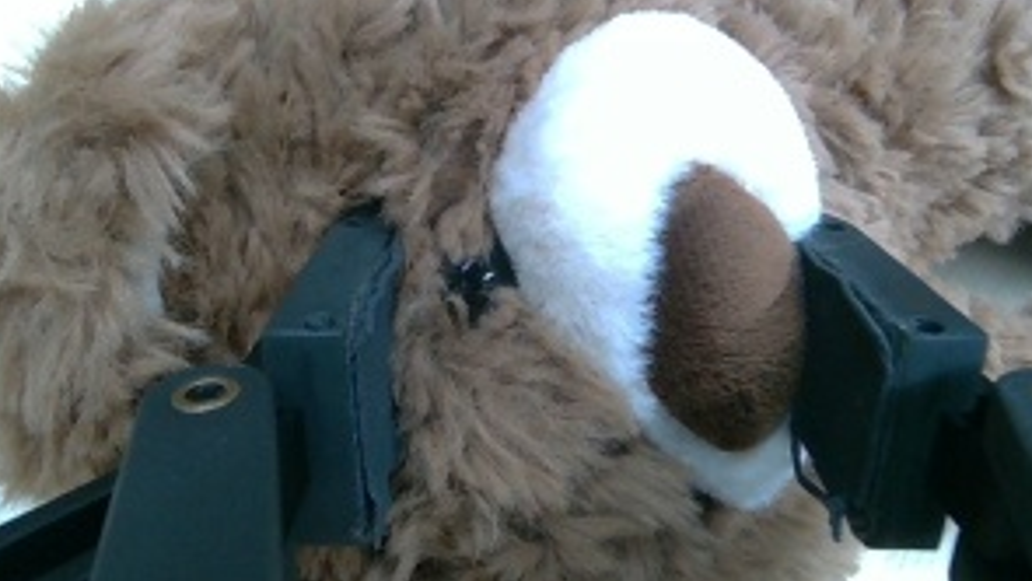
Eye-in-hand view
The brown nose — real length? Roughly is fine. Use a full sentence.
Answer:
Based on the photo, the length of the brown nose is estimated at 35 mm.
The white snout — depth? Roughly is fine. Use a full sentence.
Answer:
Along the camera's viewing axis, the white snout is 101 mm out.
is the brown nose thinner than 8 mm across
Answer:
No
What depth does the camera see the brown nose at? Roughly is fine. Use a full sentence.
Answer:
The brown nose has a depth from the camera of 96 mm.
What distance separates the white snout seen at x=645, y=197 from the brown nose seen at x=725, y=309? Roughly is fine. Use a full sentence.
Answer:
In the real scene, the white snout and the brown nose are separated by 18 mm, point to point.
